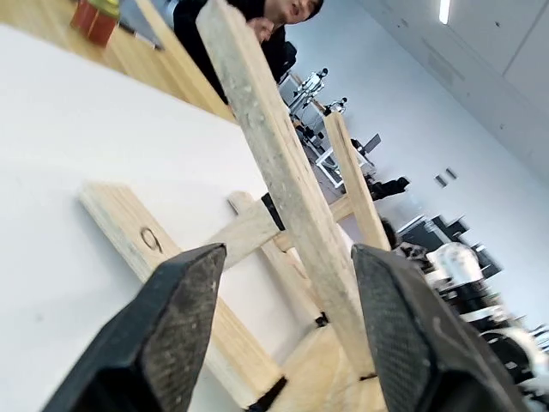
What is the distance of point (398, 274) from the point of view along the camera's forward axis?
2.71 inches

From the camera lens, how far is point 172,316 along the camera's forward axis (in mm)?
61

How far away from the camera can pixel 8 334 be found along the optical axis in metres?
0.15

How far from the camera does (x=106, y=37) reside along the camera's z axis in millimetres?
437

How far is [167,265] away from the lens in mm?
73

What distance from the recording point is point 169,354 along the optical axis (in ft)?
0.20

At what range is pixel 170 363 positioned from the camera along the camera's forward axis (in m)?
0.06

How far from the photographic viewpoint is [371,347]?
0.277ft

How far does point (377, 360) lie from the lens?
0.259 ft
